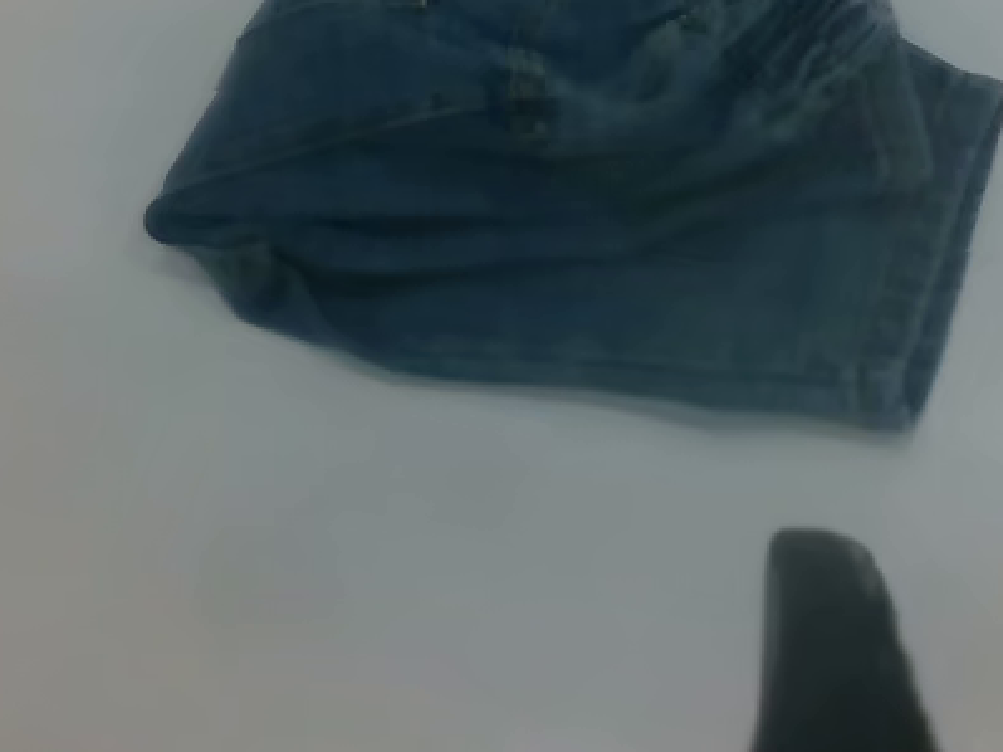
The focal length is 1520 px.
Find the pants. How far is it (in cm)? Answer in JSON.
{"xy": [586, 159], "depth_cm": 51.6}
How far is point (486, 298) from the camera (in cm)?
53.1
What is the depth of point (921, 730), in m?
0.452
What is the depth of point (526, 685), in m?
0.459
